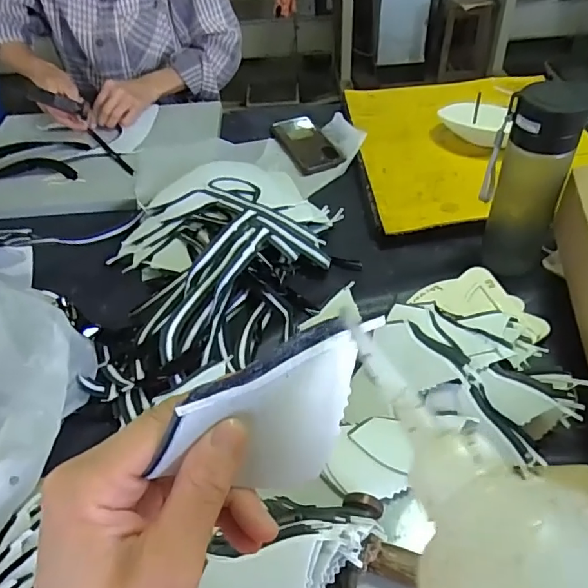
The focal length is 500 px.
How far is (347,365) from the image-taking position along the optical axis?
213 mm

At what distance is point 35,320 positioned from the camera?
47.2cm

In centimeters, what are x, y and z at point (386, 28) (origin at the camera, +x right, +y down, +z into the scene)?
(47.4, -135.3, 260.7)

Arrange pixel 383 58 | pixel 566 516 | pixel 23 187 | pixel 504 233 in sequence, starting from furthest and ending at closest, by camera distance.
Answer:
pixel 383 58, pixel 23 187, pixel 504 233, pixel 566 516

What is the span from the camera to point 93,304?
63.1 centimetres

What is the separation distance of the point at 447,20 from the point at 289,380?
2.71 metres

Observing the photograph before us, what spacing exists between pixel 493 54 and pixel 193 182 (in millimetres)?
2271

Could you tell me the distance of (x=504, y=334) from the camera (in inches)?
18.37

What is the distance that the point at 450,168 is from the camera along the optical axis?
75.2 cm

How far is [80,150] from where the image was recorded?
2.760 ft

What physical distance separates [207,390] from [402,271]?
0.49 m

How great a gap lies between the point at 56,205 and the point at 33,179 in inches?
2.61

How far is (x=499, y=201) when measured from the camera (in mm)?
580

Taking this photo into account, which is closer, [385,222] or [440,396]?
[440,396]

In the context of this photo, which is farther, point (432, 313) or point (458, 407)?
point (432, 313)

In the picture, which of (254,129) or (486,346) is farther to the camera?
(254,129)

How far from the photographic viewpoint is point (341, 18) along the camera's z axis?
7.646 feet

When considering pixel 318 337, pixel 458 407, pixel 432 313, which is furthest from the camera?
pixel 432 313

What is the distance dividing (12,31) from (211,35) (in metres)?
0.37

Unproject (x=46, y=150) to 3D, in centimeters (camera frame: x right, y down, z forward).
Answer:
(-40.4, -23.4, 83.7)

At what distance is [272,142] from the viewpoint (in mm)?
869

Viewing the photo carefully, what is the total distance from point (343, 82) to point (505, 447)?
2320 millimetres

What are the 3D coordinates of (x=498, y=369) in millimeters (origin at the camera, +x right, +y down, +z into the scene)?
(184, 68, 446)
